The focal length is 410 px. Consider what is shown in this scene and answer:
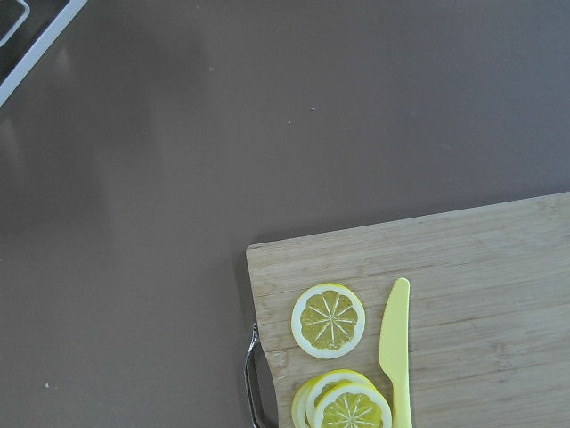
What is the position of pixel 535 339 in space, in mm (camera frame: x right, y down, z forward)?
(200, 98, 330)

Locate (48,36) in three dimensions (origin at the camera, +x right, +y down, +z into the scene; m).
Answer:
(-0.196, -0.150, 0.342)

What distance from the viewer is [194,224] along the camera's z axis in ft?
1.135

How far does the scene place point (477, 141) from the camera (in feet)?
1.140

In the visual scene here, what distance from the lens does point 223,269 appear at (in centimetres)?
34.6

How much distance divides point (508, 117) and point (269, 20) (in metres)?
0.217

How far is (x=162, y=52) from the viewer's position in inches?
13.66

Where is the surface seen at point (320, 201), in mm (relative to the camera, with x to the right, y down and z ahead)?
(29, -12, 346)

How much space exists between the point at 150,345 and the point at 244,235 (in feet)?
0.393

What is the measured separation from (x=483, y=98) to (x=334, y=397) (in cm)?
27.1

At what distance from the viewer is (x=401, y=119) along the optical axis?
1.140 feet

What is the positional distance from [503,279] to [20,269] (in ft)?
1.297

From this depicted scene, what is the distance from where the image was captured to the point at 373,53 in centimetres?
34.8

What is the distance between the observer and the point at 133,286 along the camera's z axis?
34.5 cm

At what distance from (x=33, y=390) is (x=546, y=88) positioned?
1.639 feet

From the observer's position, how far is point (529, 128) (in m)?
0.348

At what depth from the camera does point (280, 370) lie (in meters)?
0.329

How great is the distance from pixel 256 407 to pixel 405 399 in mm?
120
